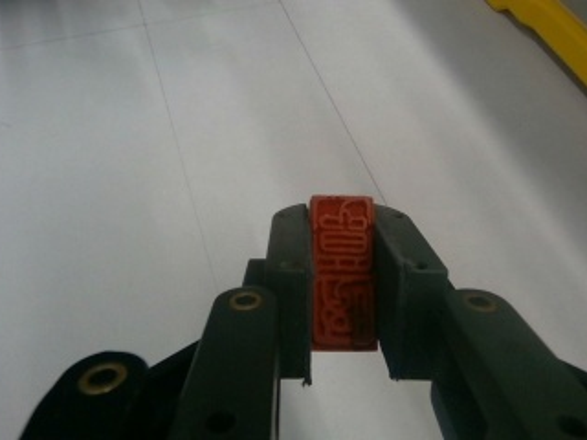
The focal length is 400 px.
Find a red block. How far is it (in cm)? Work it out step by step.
Pixel: (340, 270)
Opposite edges: (340, 196), (344, 350)
Size in the image = √((344 − 340)² + (350 − 196)²) = 154 px
True size ≈ 3.7 cm
Depth = focal length × true size / size in the image = 400 × 3.7 / 154 = 9.6 cm
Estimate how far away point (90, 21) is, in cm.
25.3
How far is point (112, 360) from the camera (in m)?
0.060
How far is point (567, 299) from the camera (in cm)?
18.6
